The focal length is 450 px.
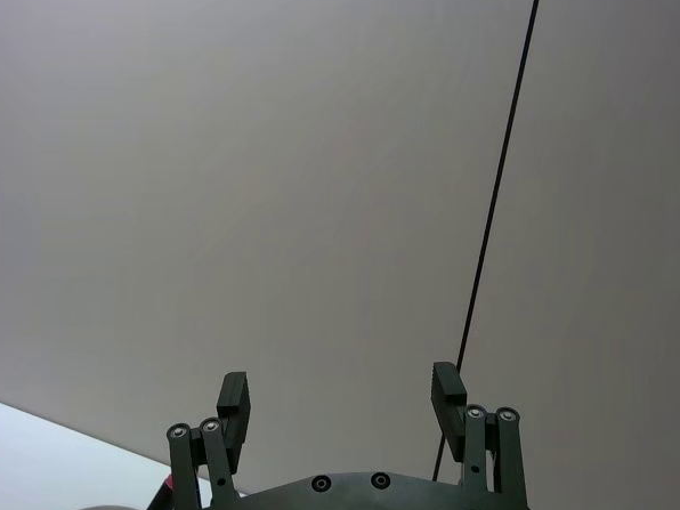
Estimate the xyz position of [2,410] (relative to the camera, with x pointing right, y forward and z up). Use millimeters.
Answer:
(-429, 561, -197)

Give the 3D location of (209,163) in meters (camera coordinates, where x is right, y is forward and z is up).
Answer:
(-0.138, 0.471, 0.097)

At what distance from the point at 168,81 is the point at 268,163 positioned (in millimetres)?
147

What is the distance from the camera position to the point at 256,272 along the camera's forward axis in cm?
47.1

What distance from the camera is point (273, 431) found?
0.492m

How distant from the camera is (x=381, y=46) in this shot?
40.3 cm

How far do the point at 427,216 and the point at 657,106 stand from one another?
0.192 metres

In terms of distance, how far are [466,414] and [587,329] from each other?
294mm

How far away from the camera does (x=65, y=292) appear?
0.554 metres

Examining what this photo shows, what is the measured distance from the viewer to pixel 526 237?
387mm

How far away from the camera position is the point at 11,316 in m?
0.589

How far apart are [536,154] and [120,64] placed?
0.440m

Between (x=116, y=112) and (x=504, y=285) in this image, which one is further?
(x=116, y=112)

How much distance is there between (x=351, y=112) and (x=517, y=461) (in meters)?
0.354

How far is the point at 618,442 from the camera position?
387 mm

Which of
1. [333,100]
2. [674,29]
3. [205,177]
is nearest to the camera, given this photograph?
[674,29]

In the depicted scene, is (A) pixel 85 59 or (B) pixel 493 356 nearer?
(B) pixel 493 356

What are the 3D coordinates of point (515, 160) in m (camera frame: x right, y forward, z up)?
(0.149, 0.382, 0.081)

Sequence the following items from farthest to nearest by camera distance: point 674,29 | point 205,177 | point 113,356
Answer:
point 113,356 → point 205,177 → point 674,29

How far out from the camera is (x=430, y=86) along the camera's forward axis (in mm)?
395

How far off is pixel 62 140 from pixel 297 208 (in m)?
0.310

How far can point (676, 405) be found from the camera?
369mm

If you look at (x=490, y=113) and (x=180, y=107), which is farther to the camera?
(x=180, y=107)
